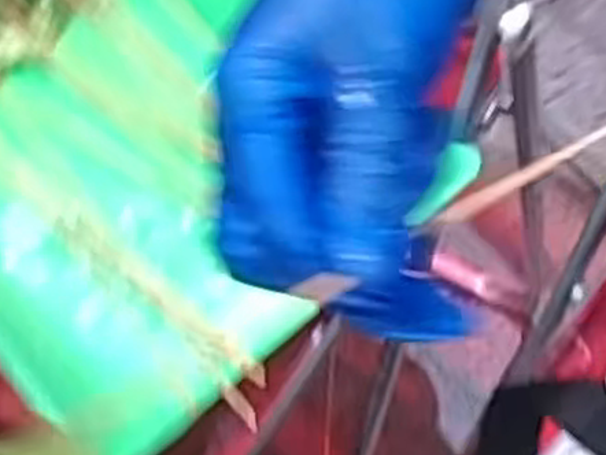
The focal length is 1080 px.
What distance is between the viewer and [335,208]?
0.26 m

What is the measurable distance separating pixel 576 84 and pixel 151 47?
61.4cm

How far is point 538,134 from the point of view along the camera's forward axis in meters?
1.17

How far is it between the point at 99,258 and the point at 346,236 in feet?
1.32

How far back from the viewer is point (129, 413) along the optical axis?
0.57m

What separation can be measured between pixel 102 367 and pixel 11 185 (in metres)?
0.14

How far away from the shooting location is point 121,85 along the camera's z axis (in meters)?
0.69

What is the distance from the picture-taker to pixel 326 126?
0.26 metres

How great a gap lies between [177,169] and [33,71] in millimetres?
123

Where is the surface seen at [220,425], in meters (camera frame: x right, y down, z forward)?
(-0.043, 0.104, 0.571)

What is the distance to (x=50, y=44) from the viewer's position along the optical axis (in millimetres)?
731

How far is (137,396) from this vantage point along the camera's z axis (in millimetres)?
575

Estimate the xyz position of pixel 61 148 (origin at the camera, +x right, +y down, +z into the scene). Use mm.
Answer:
(-148, -49, 668)

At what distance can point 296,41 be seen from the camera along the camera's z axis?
257 millimetres

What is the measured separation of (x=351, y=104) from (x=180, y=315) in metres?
0.37

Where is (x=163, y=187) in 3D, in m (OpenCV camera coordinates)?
(-0.084, -0.025, 0.656)

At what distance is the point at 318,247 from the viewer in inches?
10.10

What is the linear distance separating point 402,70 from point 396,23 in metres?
0.01
